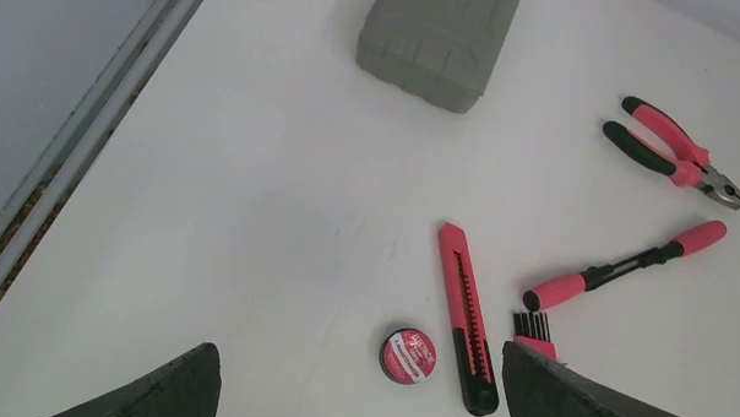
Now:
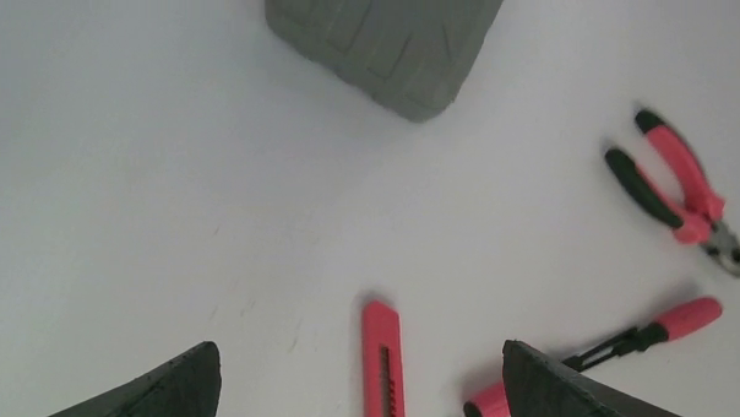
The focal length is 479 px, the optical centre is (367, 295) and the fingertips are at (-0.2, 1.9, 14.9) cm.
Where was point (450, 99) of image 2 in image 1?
[480, 93]
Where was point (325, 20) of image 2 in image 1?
[396, 49]
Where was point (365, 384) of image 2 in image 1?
[446, 278]
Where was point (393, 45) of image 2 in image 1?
[439, 59]
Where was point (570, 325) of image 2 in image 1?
[599, 245]
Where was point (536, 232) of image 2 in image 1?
[559, 181]
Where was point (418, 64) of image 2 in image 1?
[456, 68]
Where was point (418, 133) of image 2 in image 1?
[461, 120]
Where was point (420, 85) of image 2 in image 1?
[459, 82]
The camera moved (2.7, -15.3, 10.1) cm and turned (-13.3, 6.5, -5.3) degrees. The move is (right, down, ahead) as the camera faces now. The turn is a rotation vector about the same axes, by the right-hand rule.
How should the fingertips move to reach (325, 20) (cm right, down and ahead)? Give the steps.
Same point in image 1: (396, 49)
Lens distortion: small
Corrected for the turn = (396, 49) rotated by (13.3, -6.5, 5.3) degrees = (374, -110)
Disparity in y = -110 - 20 = -130 px
Pixels from centre = -110 - 295 = -405 px
Depth = (focal length * move down - pixels from centre * move ahead) / disparity = (479 * (-15.3) - (-405) * 10.1) / (-130) = (-7328.7 - (-4090.5)) / (-130) = -3238.2 / (-130) = 24.9 cm
Right of the camera ≈ -2.2 cm
Down from the camera ≈ -14.5 cm
Offset = (right, down, depth) - fingertips = (-2.2, -14.5, 24.9) - (-0.2, 1.9, 14.9) = (-2.0, -16.4, 10.0) cm
Between the fingers? no
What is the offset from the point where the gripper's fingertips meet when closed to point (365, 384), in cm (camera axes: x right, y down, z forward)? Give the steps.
Same point in image 1: (446, 278)
Lens distortion: small
Corrected for the turn = (446, 278) rotated by (13.3, -6.5, 5.3) degrees = (399, 170)
Disparity in y = 170 - 384 = -214 px
Pixels from centre = 170 - 295 = -125 px
Depth = (focal length * move down - pixels from centre * move ahead) / disparity = (479 * (-15.3) - (-125) * 10.1) / (-214) = (-7328.7 - (-1262.5)) / (-214) = -6066.2 / (-214) = 28.3 cm
Right of the camera = (x - centre x) * depth / focal length = (365 - 367) * 28.3 / 479 = -0.1 cm
Down from the camera = (y - centre y) * depth / focal length = (384 - 295) * 28.3 / 479 = 5.3 cm
Offset = (right, down, depth) - fingertips = (-0.1, 5.3, 28.3) - (-0.2, 1.9, 14.9) = (0.1, 3.4, 13.4) cm
Between the fingers? no
